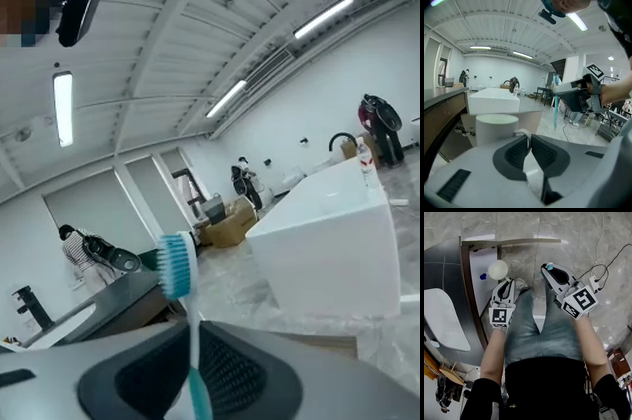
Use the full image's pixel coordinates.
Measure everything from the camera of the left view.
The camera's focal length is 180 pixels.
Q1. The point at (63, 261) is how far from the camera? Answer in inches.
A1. 95.0 in.

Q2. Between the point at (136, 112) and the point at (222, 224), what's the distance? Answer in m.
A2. 2.527 m.

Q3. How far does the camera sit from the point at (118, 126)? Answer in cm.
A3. 287.4 cm.

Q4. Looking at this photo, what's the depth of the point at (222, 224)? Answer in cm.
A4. 290.5 cm.

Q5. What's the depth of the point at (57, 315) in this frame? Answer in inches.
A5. 80.0 in.

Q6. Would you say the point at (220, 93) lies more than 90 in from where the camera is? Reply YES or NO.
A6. YES.

